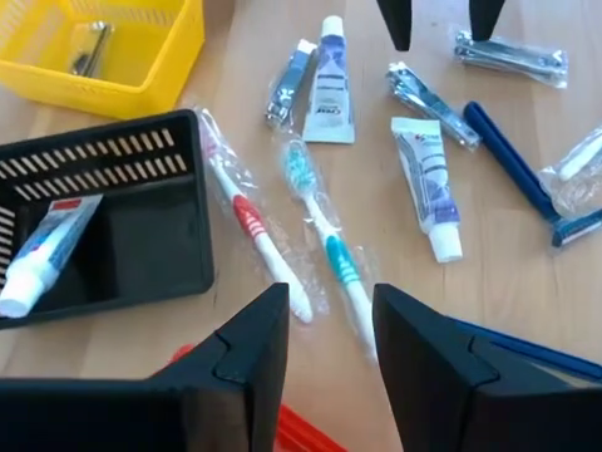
Edge to edge, the small white toothpaste tube located at [44, 252] spans 1.0 inches.
From the camera's viewpoint, the farther of the small white toothpaste tube located at [44, 252] and the yellow basket located at [14, 37] is the yellow basket.
A straight line from the small white toothpaste tube located at [44, 252] to the yellow basket located at [14, 37] would be 7.6 inches long.
